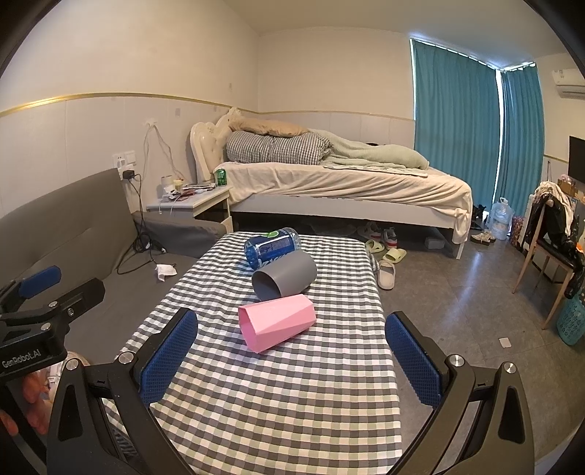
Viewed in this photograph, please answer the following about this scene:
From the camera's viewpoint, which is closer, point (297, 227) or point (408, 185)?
point (408, 185)

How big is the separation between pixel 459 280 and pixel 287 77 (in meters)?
2.98

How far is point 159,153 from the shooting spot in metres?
1.19

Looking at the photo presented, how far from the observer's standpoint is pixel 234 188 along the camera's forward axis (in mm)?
1568

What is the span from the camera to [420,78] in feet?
6.53

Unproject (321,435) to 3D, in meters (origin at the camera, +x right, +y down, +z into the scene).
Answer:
(0.030, 0.197, 0.170)

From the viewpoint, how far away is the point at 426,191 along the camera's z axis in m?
1.29

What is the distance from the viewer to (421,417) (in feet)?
1.60

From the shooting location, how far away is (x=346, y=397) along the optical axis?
0.697 ft

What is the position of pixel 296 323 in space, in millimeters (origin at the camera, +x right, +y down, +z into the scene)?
(5, 101, 280)

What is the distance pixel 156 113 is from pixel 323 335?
153.8cm

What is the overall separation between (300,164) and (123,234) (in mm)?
1219

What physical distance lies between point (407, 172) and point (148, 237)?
5.696 ft

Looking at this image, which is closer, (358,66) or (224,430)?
(224,430)

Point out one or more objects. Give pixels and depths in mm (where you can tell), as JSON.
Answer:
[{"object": "bed", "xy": [347, 183], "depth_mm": 1415}, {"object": "chair", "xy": [548, 248]}, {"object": "pink faceted cup", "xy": [276, 323], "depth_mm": 258}, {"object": "blue water bottle", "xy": [272, 248]}, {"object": "checked table", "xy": [293, 402], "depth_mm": 210}, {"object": "grey cup", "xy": [285, 276], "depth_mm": 344}]

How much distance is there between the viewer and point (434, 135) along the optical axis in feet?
7.55

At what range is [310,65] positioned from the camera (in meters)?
2.25

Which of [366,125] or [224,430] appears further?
[366,125]
